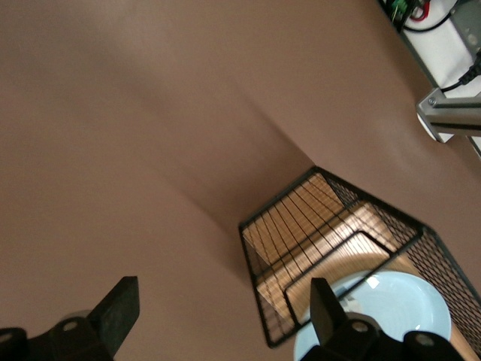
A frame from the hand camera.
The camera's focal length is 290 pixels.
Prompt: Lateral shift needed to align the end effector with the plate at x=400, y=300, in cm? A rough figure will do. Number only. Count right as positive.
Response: 19

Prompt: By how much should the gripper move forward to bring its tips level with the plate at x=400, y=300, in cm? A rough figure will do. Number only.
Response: 16

